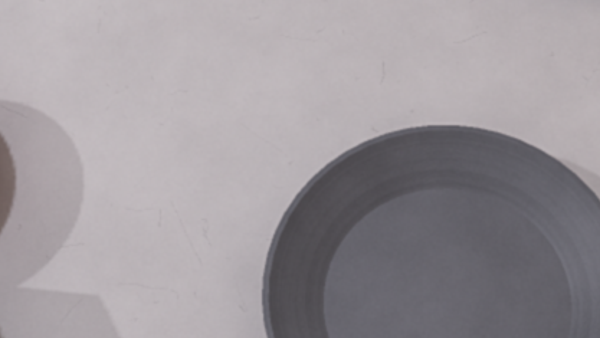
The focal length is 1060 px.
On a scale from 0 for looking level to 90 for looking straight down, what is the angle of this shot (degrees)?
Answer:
about 62 degrees
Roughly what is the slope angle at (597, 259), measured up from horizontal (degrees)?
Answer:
about 34 degrees
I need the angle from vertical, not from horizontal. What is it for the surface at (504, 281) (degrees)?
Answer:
about 90 degrees
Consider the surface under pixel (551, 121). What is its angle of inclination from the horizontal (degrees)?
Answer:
about 0 degrees
